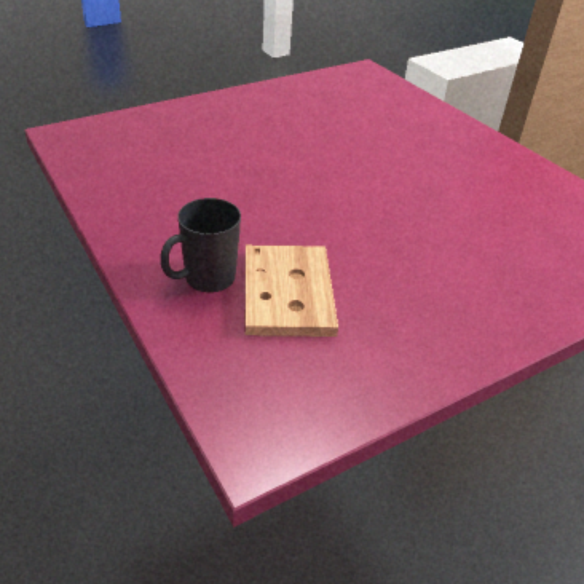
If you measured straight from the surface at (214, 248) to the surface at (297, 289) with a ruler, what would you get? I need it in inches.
4.5 in
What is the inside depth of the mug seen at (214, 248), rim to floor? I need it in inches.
3.4 in
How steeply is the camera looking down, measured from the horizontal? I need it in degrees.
42 deg
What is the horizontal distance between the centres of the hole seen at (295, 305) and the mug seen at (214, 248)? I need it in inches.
4.8 in
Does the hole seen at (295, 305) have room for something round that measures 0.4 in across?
Yes
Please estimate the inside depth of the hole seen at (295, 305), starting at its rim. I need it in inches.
0.4 in
